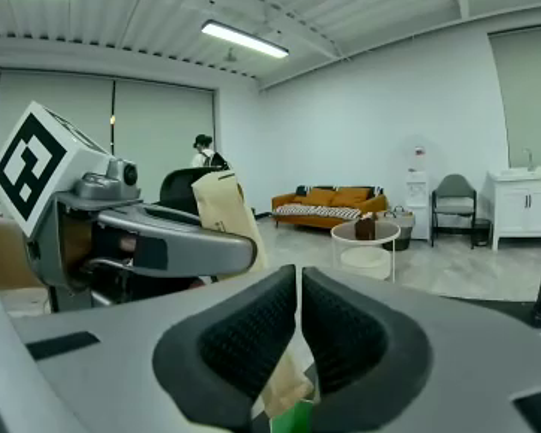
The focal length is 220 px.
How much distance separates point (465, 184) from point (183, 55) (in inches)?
194.09

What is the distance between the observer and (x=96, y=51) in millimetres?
2507

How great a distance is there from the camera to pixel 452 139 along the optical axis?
7.835ft

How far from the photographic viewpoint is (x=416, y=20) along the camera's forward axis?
199.8 cm

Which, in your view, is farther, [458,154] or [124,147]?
[124,147]

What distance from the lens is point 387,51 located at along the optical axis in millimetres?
2610

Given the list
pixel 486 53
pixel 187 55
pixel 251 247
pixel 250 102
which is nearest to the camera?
pixel 251 247

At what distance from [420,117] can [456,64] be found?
0.937m

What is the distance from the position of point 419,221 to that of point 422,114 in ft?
5.117

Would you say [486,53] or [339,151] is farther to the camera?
[339,151]

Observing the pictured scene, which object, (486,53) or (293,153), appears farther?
(293,153)

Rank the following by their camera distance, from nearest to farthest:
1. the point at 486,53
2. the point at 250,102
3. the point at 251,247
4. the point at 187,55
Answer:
the point at 251,247 < the point at 486,53 < the point at 187,55 < the point at 250,102

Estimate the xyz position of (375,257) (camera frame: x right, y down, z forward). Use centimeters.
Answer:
(100.0, 43.2, 209.5)

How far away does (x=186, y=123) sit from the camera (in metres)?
3.910

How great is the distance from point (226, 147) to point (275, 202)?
1473 millimetres

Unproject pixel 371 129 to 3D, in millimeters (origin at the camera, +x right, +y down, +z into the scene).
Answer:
(1627, -1354, 3200)

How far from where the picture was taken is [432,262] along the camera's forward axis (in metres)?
2.204

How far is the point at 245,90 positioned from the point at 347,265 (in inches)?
159.32

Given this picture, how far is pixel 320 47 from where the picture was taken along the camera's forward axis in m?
2.721

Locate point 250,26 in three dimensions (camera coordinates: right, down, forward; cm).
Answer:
(-35.7, -260.0, 242.0)

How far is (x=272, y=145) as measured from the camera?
189.60 inches

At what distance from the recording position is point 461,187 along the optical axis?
2.398 meters

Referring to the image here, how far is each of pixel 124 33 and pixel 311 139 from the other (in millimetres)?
3631
